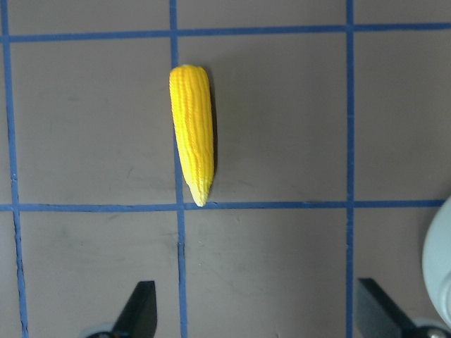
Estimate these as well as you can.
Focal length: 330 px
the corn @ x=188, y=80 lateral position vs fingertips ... left 2.4 inches
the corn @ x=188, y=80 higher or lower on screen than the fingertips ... higher
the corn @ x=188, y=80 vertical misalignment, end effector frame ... up 5.7 inches
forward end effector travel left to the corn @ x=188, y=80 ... 10.6 inches
